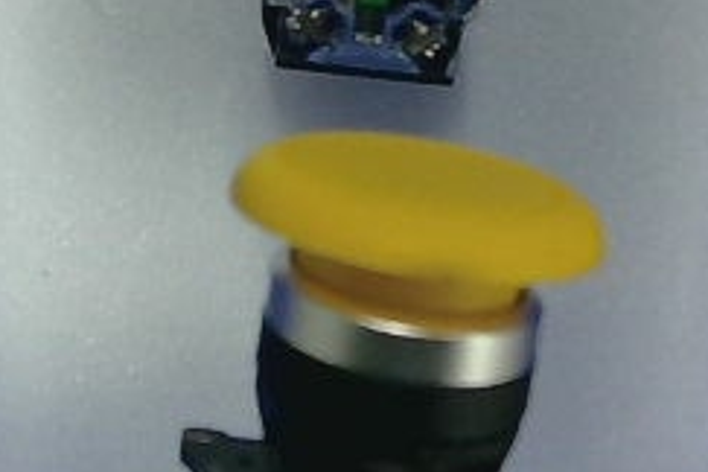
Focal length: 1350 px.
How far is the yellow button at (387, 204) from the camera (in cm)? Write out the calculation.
Real size ≈ 4.1 cm
Opposite edges: (234, 182), (600, 235)
Size in pixels = √((600 - 234)² + (235 - 182)²) = 370 px
Depth = focal length · real size / size in pixels = 1350 · 4.1 / 370 = 15.0 cm
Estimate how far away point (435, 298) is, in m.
0.145
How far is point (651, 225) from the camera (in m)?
0.268
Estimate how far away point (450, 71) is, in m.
0.240
